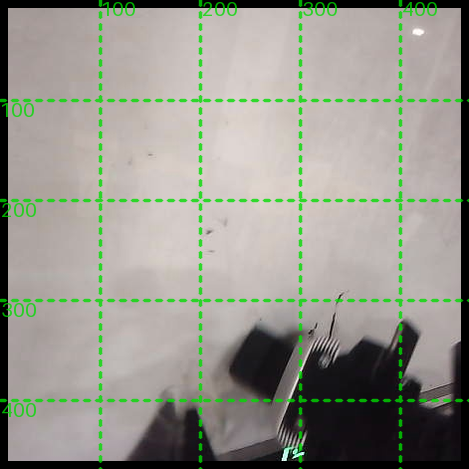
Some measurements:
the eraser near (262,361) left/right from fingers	4 cm to the right
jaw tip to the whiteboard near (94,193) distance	18 cm
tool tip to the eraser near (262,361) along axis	21 cm
